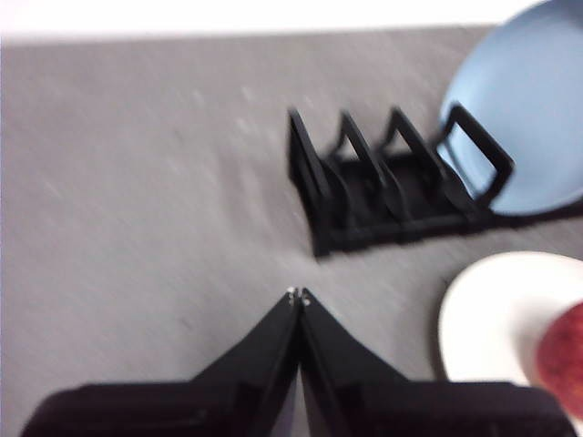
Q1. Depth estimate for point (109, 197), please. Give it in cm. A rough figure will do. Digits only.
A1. 42

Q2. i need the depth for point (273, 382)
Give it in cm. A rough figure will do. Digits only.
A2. 8

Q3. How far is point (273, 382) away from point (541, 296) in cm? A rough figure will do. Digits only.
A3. 33

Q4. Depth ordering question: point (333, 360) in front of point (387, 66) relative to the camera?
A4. yes

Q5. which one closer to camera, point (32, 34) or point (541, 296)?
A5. point (541, 296)

